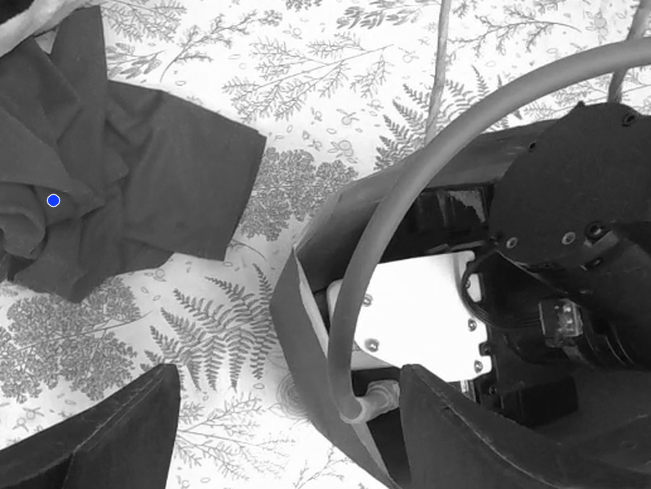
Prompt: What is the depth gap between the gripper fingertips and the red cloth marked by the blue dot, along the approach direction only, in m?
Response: 0.228 metres

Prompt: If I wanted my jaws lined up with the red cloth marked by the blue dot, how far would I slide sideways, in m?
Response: Left 0.179 metres

